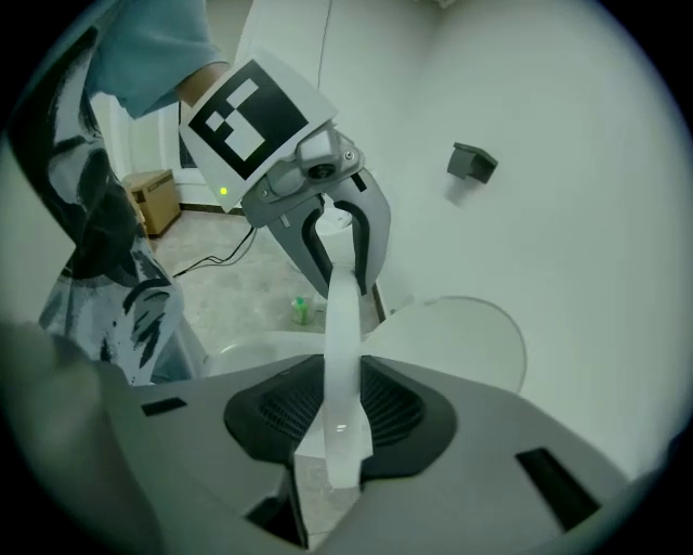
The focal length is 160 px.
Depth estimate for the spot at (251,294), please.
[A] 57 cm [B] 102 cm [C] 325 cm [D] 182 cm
B
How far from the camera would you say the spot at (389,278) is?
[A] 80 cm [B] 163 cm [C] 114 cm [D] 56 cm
C
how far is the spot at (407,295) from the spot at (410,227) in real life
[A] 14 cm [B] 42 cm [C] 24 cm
B
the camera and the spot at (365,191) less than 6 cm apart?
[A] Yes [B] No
B
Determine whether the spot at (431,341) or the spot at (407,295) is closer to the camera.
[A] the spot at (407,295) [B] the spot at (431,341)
B
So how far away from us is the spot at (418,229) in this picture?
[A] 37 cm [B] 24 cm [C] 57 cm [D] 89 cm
D
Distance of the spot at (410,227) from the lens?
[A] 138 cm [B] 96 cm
B
